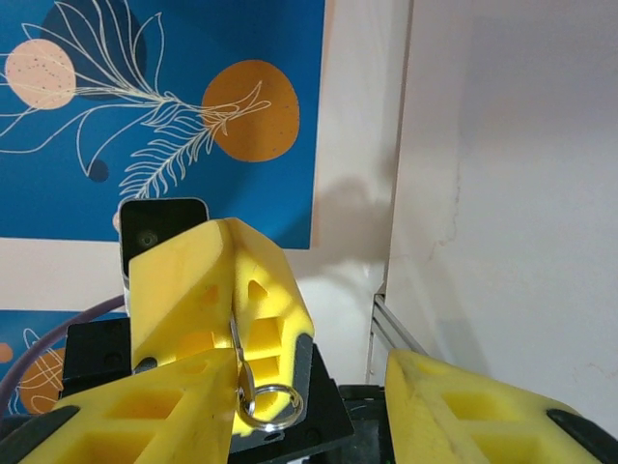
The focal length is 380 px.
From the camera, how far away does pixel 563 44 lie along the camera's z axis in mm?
270

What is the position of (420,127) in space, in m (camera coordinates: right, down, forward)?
(0.158, -0.146, 0.526)

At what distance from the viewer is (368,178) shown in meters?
0.66

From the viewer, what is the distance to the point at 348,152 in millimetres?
648

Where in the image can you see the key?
(238, 352)

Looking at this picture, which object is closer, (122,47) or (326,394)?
(326,394)

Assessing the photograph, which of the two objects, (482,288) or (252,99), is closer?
(482,288)

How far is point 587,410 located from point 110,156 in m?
0.67

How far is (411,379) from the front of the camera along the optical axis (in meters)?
0.07

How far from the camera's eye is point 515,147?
32.0 cm

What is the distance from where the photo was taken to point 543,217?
0.931 feet

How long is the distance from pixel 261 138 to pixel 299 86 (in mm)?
106

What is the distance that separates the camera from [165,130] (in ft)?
2.02

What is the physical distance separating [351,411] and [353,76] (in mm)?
509

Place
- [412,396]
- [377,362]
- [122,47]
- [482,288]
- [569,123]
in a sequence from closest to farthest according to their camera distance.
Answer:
[412,396] → [569,123] → [482,288] → [122,47] → [377,362]

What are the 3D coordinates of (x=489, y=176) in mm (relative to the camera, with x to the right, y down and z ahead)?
(172, -52, 356)

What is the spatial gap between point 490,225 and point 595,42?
6.28 inches

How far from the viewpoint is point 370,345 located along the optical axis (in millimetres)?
709
